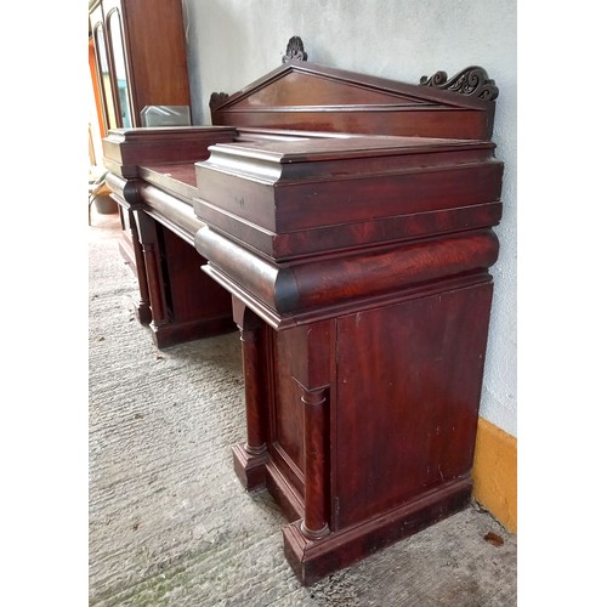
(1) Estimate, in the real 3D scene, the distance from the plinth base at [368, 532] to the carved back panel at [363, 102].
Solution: approximately 121.2 cm
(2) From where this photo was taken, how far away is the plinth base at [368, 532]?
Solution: approximately 205.1 cm
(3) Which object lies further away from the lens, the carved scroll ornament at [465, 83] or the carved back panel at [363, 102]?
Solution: the carved back panel
